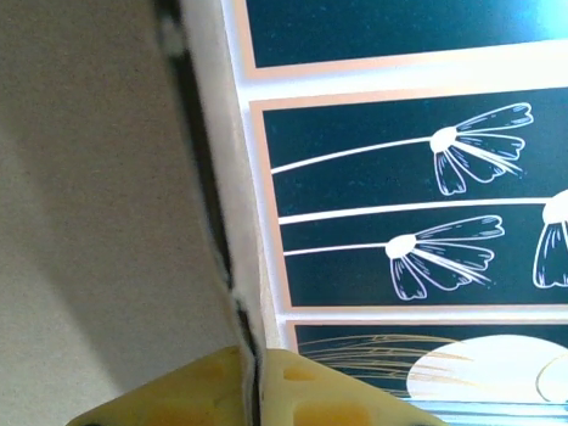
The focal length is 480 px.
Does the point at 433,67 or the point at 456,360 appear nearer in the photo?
the point at 433,67

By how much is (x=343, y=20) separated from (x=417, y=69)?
78mm

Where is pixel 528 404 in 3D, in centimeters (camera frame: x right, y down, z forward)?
(38.6, 30.4, 80.3)

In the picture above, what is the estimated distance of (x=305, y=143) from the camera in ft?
1.535

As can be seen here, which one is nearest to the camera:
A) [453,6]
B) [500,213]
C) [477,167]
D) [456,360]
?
[453,6]

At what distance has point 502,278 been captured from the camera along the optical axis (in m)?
0.595

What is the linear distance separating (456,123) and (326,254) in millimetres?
213

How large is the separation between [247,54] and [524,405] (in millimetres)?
723

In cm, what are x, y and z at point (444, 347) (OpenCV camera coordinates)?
(22.5, 18.9, 70.4)

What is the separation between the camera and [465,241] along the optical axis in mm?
555

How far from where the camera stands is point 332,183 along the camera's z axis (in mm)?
503

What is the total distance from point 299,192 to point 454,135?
0.159 metres

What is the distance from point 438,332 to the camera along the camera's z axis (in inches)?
26.81

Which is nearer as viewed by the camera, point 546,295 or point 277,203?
point 277,203

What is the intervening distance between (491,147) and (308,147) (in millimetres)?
171

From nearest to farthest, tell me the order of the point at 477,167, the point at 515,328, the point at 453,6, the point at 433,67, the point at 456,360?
the point at 453,6 → the point at 433,67 → the point at 477,167 → the point at 515,328 → the point at 456,360

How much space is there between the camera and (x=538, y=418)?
2.630 feet

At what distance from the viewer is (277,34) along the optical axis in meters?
0.393

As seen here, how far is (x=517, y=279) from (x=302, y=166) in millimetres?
307

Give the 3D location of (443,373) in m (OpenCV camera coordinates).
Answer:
(0.239, 0.241, 0.755)

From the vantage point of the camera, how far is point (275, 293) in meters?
0.636

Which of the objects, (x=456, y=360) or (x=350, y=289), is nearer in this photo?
(x=350, y=289)

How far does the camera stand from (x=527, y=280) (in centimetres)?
59.6
